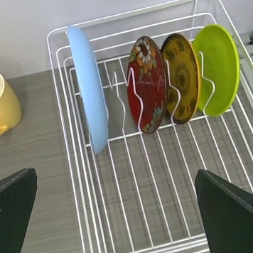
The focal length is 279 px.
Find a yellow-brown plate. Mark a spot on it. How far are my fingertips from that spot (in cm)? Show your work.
Where the fingertips would meet: at (113, 173), depth ~ 14.9 cm
Yellow-brown plate: at (181, 77), depth ~ 47.4 cm
Forward = object depth - fingertip depth = 47.4 - 14.9 = 32.5 cm
Right of the fingertips ~ 10.9 cm
Down from the fingertips ~ -12.6 cm
Straight-line distance = sqrt(forward**2 + right**2 + down**2) = sqrt(32.5**2 + 10.9**2 + (-12.6)**2) = 36.5 cm
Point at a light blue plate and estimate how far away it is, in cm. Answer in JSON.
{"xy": [88, 87], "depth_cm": 35.1}
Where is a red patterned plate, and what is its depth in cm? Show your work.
Location: (146, 85)
Edge pixels: (146, 36), (146, 133)
Apparent size = 133 - 36 = 97 px
Physical size ~ 15.8 cm
Depth = focal length * physical size / apparent size = 279 * 15.8 / 97 = 45.4 cm
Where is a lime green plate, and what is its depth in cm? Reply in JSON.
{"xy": [219, 66], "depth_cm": 45.0}
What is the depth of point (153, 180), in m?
0.484
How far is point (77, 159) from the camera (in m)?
0.511
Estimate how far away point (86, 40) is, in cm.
37.6
